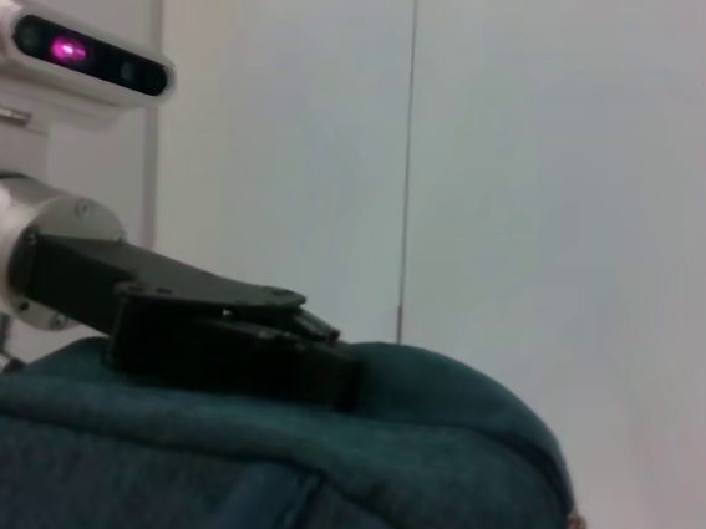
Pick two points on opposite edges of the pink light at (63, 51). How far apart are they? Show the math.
True span ~ 1.5 cm
Edge pixels: (50, 51), (86, 51)
Span in the image = 86 - 50 = 36 px
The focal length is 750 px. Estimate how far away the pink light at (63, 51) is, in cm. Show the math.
Distance = focal length * true span / span in the image = 750 * 1.5 / 36 = 31.2 cm
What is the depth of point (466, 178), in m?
0.61
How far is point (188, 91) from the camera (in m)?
1.10
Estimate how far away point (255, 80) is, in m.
0.91
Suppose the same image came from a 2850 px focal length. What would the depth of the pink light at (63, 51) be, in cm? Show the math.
Distance = focal length * true span / span in the image = 2850 * 1.5 / 36 = 118.8 cm
